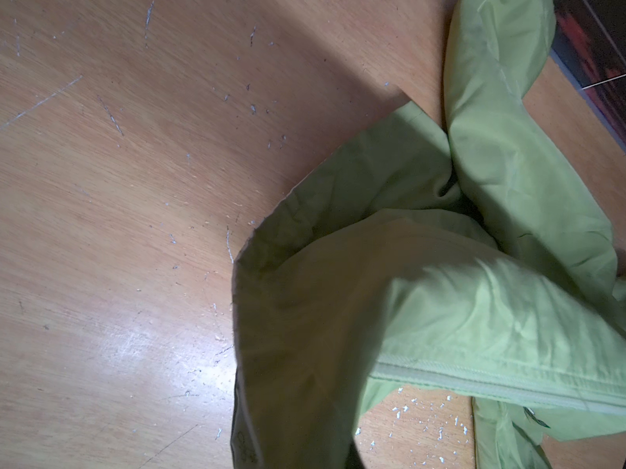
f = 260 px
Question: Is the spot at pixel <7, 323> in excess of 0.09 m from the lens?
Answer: Yes.

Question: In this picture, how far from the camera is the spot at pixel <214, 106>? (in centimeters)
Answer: Approximately 24.0 cm.

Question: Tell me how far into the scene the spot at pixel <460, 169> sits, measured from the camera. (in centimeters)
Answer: Approximately 30.4 cm.

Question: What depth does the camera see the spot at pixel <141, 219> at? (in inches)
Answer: Approximately 8.9 in.

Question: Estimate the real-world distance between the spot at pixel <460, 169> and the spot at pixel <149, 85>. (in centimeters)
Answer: Approximately 32.0 cm.

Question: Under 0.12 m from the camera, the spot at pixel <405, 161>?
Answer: No.

